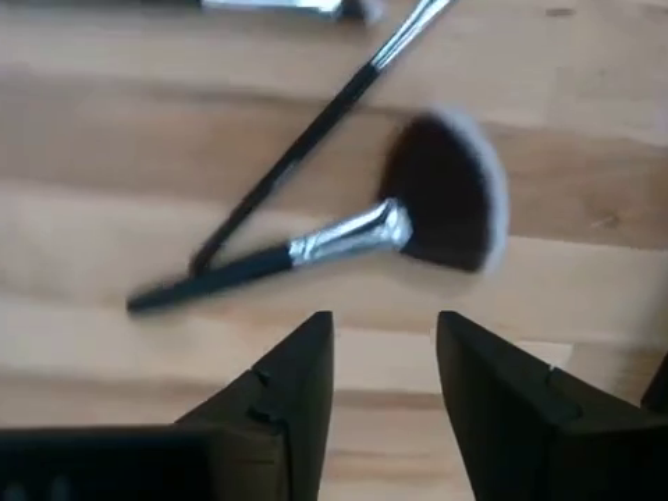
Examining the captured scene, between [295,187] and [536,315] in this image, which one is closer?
[295,187]

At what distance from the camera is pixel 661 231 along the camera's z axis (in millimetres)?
184

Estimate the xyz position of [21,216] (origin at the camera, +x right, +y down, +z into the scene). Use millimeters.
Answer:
(-116, -13, 171)

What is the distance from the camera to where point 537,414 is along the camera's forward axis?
0.202 ft

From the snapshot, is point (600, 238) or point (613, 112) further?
point (600, 238)

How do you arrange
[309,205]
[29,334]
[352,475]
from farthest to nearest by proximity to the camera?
[352,475] > [29,334] > [309,205]

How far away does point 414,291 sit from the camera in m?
0.193

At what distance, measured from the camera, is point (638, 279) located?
0.195m

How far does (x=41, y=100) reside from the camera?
0.152 m

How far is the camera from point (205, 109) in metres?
0.156

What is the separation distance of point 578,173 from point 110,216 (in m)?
0.179

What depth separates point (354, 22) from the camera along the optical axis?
145 mm

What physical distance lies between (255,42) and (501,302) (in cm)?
14.4

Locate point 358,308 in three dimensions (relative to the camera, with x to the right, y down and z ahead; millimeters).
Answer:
(11, 25, 195)

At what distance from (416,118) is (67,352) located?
0.580 feet

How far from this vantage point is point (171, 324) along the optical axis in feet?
0.641

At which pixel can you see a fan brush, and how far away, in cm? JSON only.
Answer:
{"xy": [312, 251], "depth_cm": 17.1}

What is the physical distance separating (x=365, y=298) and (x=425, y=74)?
0.092m
